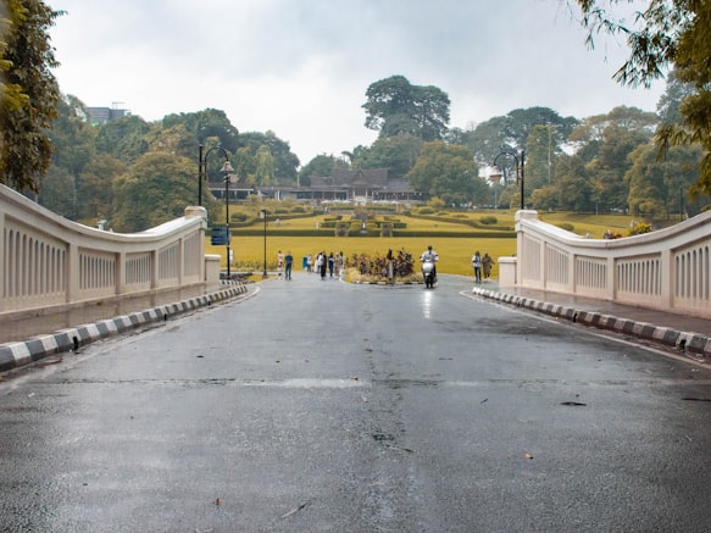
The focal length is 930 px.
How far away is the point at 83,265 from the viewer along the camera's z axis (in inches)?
609

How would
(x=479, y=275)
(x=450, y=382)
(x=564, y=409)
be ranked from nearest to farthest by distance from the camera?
(x=564, y=409), (x=450, y=382), (x=479, y=275)

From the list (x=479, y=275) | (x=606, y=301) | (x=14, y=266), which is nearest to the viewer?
(x=14, y=266)

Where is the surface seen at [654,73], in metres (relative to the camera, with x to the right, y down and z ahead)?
(4.56, -2.94, 13.87)

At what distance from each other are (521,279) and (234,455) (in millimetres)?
23513

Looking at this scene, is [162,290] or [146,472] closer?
[146,472]

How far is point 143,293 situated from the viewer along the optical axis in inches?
786

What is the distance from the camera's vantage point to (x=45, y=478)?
13.9 feet

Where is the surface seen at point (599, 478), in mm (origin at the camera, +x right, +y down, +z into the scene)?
(1106, 960, 4191)

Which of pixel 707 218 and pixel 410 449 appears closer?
pixel 410 449

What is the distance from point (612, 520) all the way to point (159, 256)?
19.0 metres

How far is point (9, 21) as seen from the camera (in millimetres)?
20279

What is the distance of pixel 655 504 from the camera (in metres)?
3.78

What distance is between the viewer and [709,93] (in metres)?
12.8

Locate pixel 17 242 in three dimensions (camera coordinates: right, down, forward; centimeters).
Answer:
(-434, -32, 1213)

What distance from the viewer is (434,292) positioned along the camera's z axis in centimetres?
3016

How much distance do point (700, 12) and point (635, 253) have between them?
6.06 m

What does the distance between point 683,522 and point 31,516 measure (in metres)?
2.51

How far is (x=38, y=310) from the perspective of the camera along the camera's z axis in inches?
499

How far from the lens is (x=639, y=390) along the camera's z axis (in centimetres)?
681

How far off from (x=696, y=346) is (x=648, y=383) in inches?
114

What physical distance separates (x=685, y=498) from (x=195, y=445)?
2455 millimetres

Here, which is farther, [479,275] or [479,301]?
[479,275]
